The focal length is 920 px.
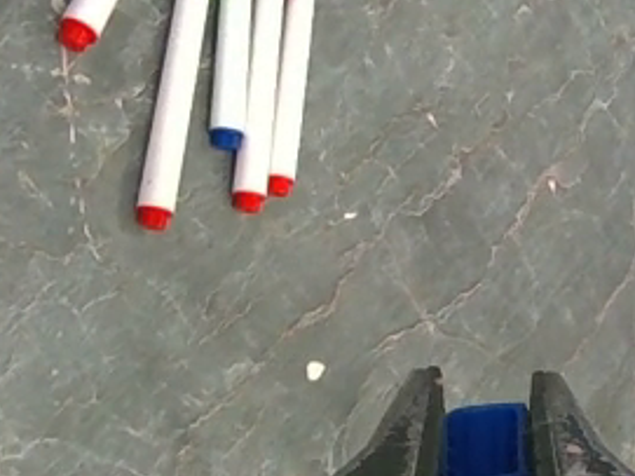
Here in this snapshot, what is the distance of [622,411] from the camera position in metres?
0.42

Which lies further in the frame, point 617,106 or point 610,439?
point 617,106

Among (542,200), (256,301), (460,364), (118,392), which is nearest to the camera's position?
(118,392)

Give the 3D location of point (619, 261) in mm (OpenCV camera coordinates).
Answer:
(147, 11, 430)

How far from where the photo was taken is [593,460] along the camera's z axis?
0.10m

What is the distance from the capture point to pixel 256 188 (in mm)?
284

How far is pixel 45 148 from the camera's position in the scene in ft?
0.83

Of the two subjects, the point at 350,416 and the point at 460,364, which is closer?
the point at 350,416

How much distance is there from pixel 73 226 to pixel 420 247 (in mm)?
131

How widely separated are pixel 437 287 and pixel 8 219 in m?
0.16

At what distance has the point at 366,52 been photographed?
13.15 inches

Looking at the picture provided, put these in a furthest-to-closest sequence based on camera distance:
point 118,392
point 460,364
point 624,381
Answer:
point 624,381 > point 460,364 > point 118,392

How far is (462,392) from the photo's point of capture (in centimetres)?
34.6

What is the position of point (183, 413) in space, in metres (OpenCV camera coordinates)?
(-0.037, 0.050, 0.270)

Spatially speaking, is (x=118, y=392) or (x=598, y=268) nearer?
(x=118, y=392)

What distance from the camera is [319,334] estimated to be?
30.5 centimetres

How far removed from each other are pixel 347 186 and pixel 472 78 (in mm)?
87

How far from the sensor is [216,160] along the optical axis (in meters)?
0.29

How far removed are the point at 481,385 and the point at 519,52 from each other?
0.15 metres

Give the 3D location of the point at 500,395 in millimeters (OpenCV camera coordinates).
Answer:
(73, 63, 361)

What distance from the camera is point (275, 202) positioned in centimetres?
30.0

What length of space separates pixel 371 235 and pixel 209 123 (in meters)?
0.07
